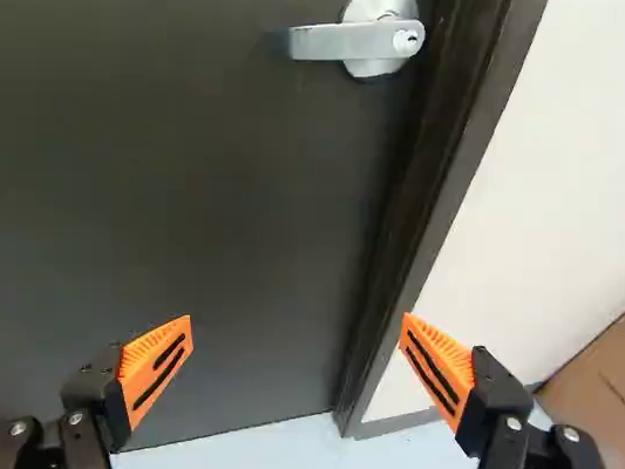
- What's the camera's distance to the metal lever handle located at x=387, y=38? No need to be exact.
- Around 9 inches.
- Length of the metal lever handle located at x=387, y=38 (longest side)? No need to be exact.
- Around 5 inches.
